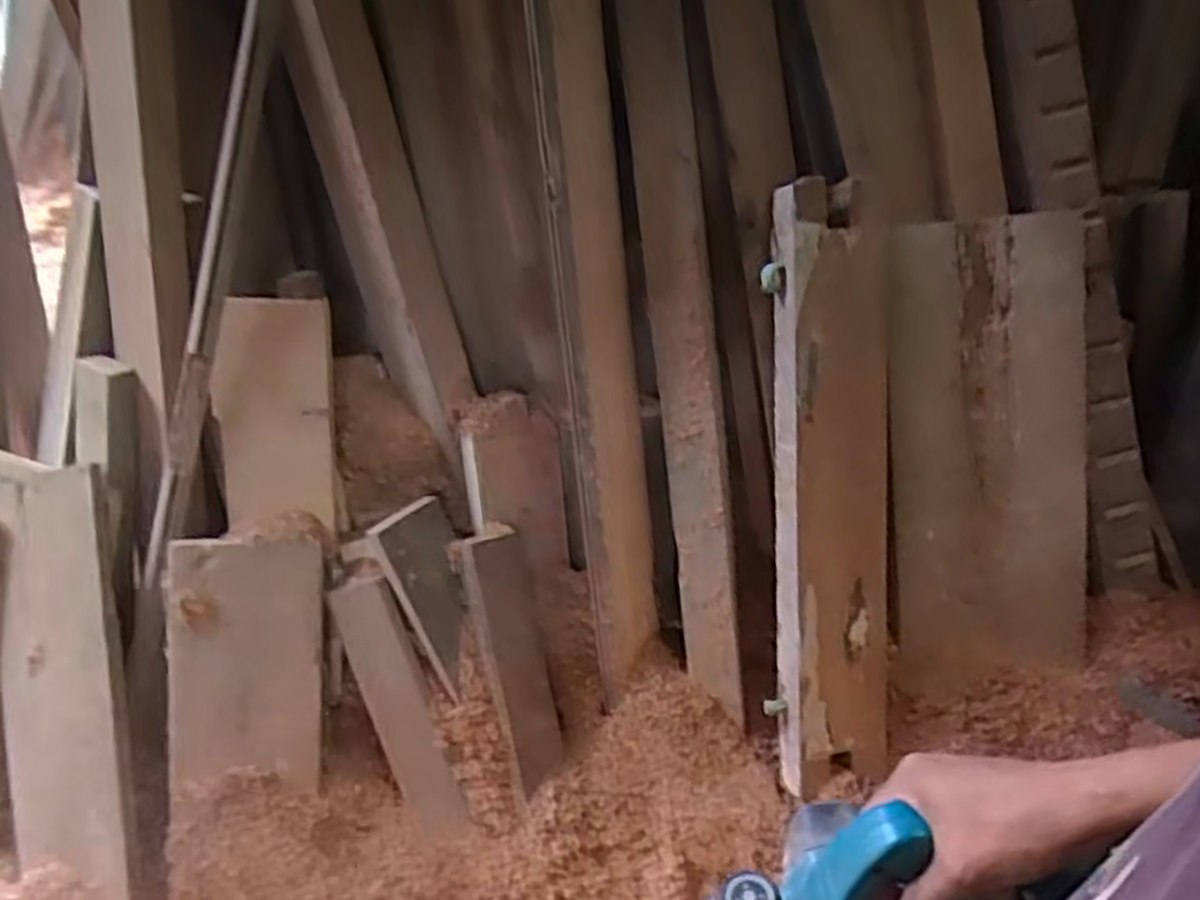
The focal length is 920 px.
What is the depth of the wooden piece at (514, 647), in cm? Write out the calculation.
Opposite edges: (483, 529), (547, 779)
True span ~ 35.6 cm
Span in the image = sqrt((547 - 483)**2 + (779 - 529)**2) = 258 px
Distance from the camera = focal length * true span / span in the image = 920 * 35.6 / 258 = 126.9 cm
